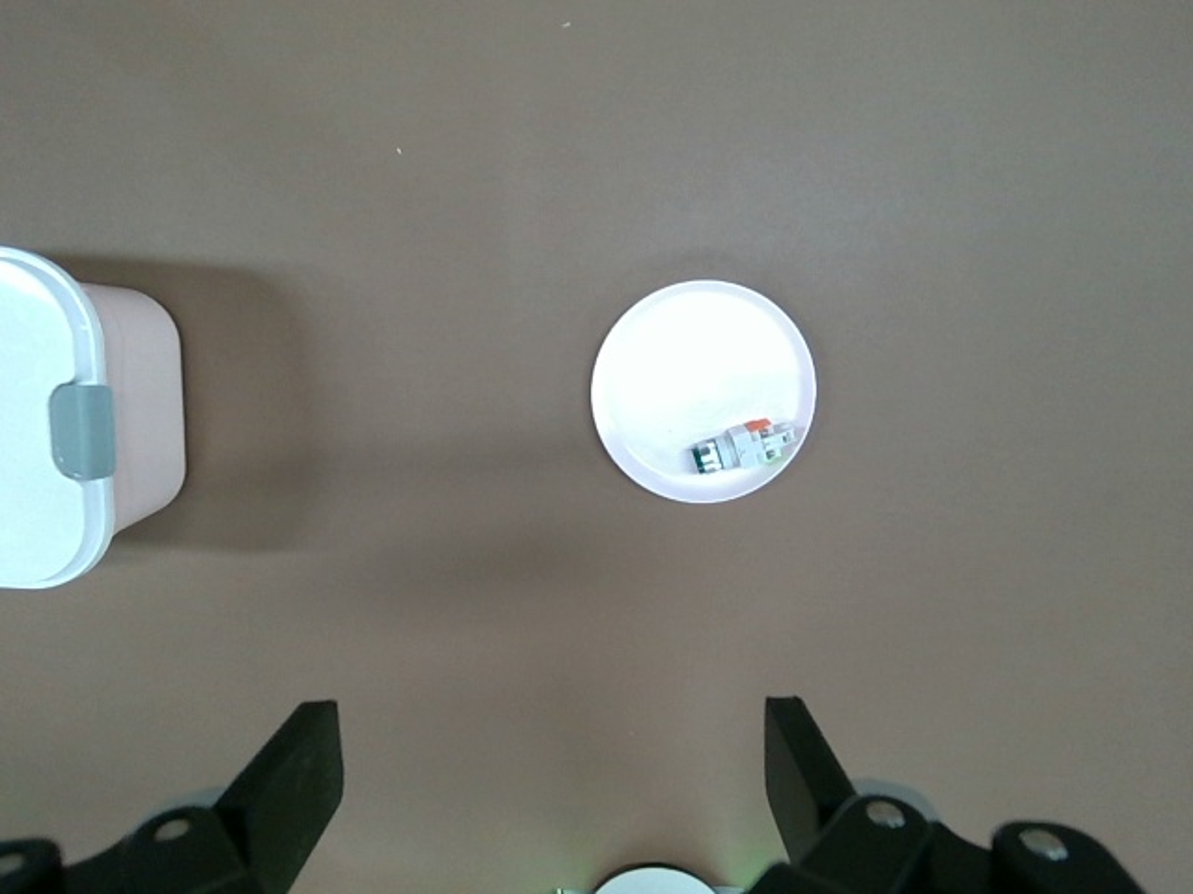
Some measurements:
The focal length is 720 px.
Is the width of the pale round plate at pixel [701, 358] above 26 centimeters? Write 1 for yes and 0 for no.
0
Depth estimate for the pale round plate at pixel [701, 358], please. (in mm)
597
